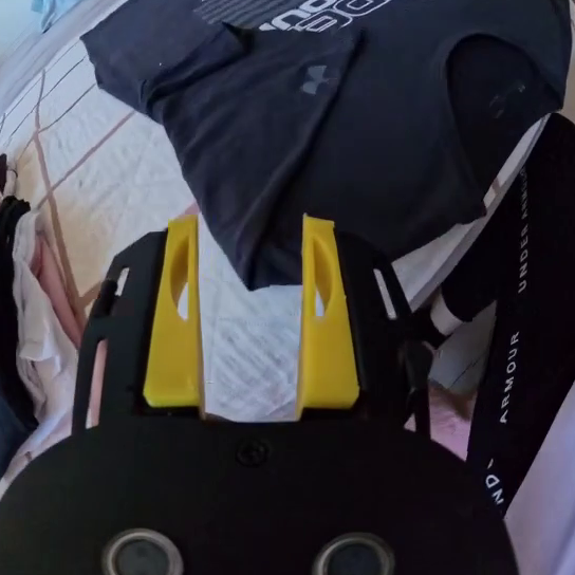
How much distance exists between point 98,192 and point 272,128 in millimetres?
201

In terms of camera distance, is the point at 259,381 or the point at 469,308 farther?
the point at 469,308

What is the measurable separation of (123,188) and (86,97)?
0.924ft

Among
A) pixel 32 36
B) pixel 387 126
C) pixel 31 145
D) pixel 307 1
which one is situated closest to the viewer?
pixel 387 126

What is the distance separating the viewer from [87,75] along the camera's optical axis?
1.227 feet

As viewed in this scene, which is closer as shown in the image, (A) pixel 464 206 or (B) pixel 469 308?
(A) pixel 464 206

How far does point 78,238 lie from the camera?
25.8cm

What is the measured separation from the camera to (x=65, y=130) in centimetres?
33.5

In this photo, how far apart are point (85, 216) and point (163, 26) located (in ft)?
1.20

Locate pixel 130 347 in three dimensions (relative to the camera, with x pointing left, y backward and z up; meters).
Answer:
(0.040, -0.071, -0.017)

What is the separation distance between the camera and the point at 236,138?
0.22 m

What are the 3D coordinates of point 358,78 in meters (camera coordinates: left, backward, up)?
(-0.069, -0.213, 0.175)

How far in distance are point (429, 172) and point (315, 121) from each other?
0.323ft

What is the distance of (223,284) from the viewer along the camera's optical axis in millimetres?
212

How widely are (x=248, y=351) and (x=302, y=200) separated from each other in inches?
4.48

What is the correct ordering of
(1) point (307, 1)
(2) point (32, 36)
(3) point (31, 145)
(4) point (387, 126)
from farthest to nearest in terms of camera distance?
(2) point (32, 36) → (3) point (31, 145) → (1) point (307, 1) → (4) point (387, 126)

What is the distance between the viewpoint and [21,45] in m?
0.83

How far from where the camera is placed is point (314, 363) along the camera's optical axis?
0.07 meters

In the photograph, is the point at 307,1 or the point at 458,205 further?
the point at 307,1

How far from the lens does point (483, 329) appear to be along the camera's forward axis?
0.67m

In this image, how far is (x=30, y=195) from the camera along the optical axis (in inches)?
12.52

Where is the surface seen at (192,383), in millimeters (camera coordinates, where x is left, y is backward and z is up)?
(22, -68, -23)

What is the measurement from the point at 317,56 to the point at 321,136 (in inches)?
3.98
